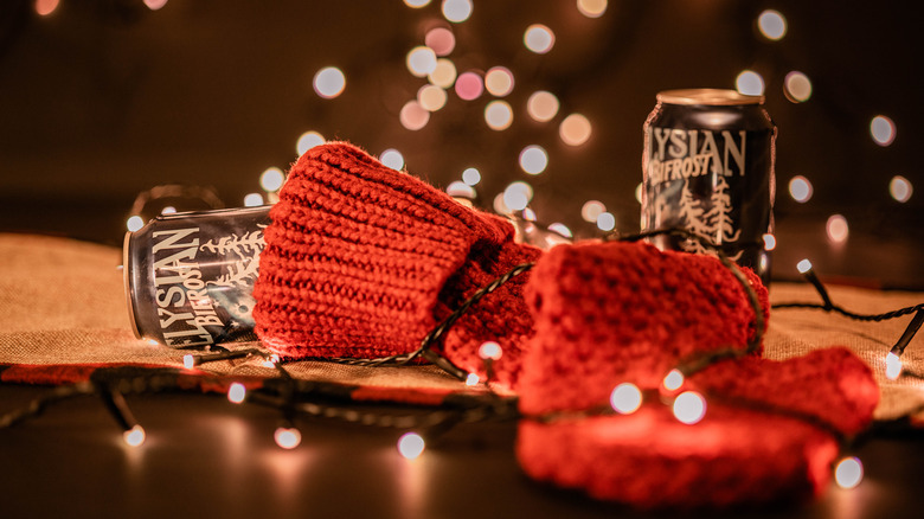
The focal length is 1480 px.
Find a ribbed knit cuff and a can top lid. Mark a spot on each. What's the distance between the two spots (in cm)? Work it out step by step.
Ribbed knit cuff: pixel (377, 261), depth ≈ 68.7 cm
Can top lid: pixel (707, 97), depth ≈ 73.8 cm
Difference across the image ≈ 18.2 cm
Depth difference = 73.8 − 68.7 = 5.1 cm
Straight-line distance = √(difference across the image² + depth difference²) = √(18.2² + 5.1²) = 18.9 cm
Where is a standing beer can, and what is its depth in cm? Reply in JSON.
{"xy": [711, 172], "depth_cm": 73.6}
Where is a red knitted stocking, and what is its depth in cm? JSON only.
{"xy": [641, 346], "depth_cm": 60.6}
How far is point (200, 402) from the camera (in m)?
0.68
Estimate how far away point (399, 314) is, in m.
0.68
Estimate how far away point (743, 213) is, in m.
0.74
